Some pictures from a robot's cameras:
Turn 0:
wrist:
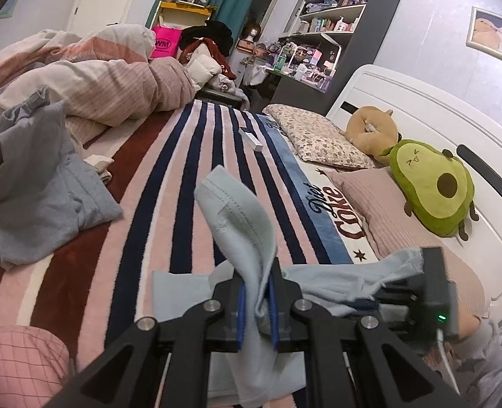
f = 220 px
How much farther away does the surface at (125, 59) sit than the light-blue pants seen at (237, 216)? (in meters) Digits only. 0.342
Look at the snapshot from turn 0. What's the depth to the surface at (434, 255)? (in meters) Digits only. 0.165
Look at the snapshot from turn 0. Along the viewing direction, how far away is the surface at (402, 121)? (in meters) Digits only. 0.807
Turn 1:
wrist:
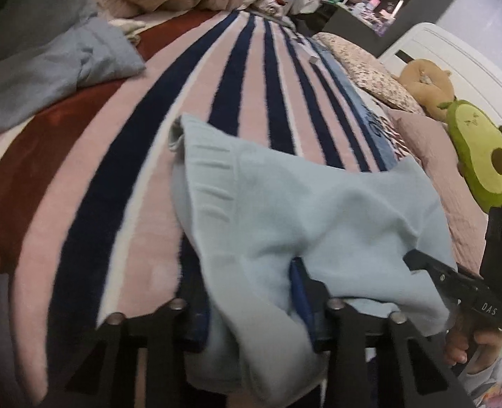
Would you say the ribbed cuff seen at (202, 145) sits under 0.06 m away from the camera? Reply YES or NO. NO
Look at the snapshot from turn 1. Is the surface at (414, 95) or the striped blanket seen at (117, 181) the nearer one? striped blanket seen at (117, 181)
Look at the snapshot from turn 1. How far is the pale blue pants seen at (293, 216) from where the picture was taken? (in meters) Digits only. 0.126
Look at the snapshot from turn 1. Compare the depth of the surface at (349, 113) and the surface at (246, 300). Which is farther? surface at (349, 113)
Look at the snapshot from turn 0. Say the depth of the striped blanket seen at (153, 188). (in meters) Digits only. 0.389
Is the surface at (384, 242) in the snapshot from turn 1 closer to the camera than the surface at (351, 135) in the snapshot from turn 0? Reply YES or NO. YES
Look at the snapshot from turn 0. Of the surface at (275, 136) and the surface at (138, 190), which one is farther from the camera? surface at (275, 136)
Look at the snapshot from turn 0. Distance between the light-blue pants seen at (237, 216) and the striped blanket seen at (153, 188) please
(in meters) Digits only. 0.335
